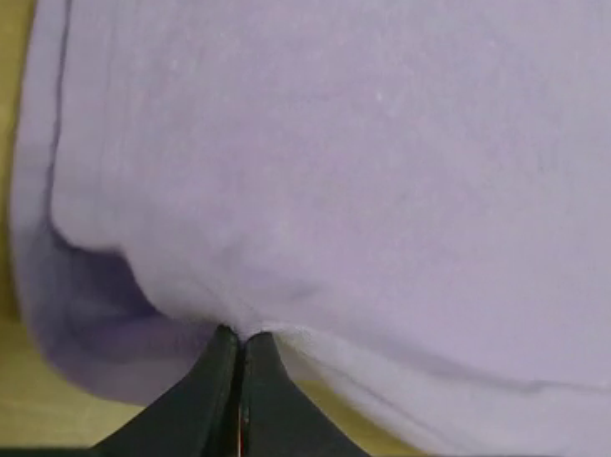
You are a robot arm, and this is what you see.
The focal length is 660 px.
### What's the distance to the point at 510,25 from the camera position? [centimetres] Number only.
29.0

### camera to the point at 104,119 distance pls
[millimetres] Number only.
194

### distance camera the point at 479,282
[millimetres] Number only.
292

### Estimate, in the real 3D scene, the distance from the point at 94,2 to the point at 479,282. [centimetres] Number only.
19.4

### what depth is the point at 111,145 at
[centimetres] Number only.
19.6

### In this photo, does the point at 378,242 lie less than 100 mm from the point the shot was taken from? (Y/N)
N

